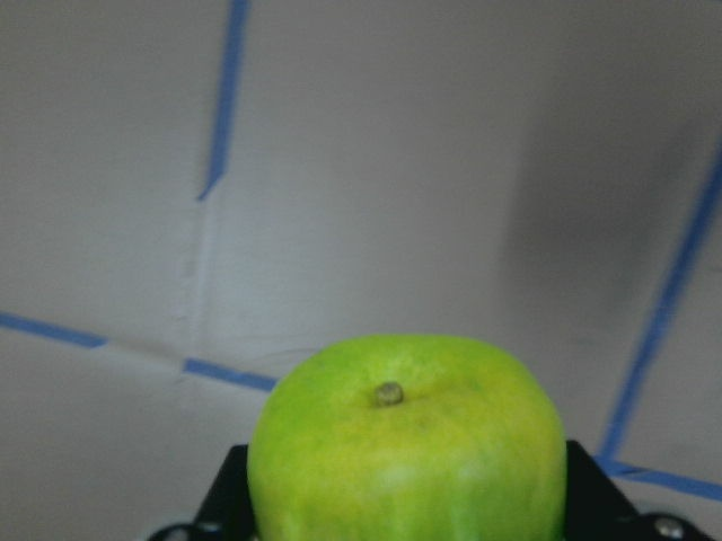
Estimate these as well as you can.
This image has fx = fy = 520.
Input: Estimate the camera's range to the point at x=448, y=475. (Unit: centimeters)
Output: about 11.8 cm
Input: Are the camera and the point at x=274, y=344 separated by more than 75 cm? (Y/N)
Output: N
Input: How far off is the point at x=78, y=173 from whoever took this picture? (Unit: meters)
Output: about 0.292 m
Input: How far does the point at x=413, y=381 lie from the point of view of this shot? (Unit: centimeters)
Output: about 14.8 cm
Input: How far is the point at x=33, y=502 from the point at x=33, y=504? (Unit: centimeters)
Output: about 0.2 cm
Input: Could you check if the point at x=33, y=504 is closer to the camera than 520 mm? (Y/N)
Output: Y
